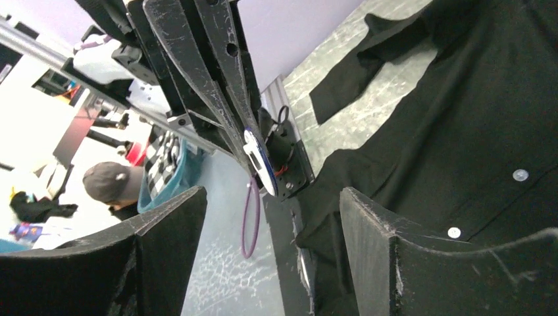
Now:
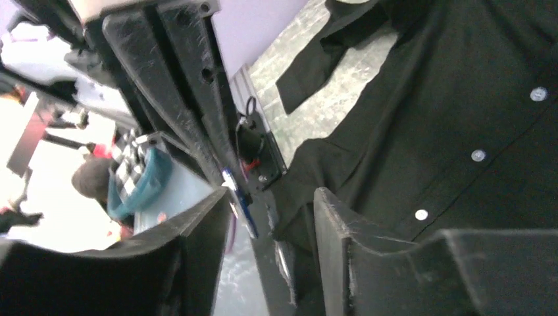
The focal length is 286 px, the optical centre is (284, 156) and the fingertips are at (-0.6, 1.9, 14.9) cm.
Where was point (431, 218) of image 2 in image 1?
[465, 237]
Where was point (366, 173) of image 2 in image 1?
[397, 186]
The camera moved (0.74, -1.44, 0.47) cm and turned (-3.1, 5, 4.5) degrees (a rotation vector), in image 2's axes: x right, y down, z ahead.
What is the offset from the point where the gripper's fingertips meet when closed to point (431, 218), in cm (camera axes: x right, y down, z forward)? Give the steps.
Match in image 1: (465, 237)
Lens distortion: small
Without the rotation = (465, 237) rotated by (3.1, -5, -4.5) degrees = (435, 204)
Disparity in y = 204 - 218 = -14 px
Pixels from centre = 204 - 156 = 48 px
Depth = (focal length * move down - pixels from centre * move ahead) / disparity = (286 * (-1.44) - 48 * 0.47) / (-14) = (-411.84 - 22.56) / (-14) = -434.4 / (-14) = 31.0 cm
Right of the camera = (x - centre x) * depth / focal length = (431 - 284) * 31.0 / 286 = 15.9 cm
Down from the camera = (y - centre y) * depth / focal length = (218 - 156) * 31.0 / 286 = 6.7 cm
From the fingertips = (right, down, depth) - fingertips = (15.9, 6.7, 31.0) - (-0.6, 1.9, 14.9) = (16.5, 4.8, 16.1) cm
Between the fingers? no
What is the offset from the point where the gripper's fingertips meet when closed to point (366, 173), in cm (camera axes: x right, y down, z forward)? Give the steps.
Match in image 1: (397, 186)
Lens distortion: small
Without the rotation = (397, 186) rotated by (3.1, -5, -4.5) degrees = (370, 162)
Disparity in y = 162 - 173 = -11 px
Pixels from centre = 162 - 156 = 6 px
Depth = (focal length * move down - pixels from centre * move ahead) / disparity = (286 * (-1.44) - 6 * 0.47) / (-11) = (-411.84 - 2.82) / (-11) = -414.66 / (-11) = 37.7 cm
Right of the camera = (x - centre x) * depth / focal length = (366 - 284) * 37.7 / 286 = 10.8 cm
Down from the camera = (y - centre y) * depth / focal length = (173 - 156) * 37.7 / 286 = 2.2 cm
From the fingertips = (right, down, depth) - fingertips = (10.8, 2.2, 37.7) - (-0.6, 1.9, 14.9) = (11.4, 0.3, 22.8) cm
Between the fingers? no
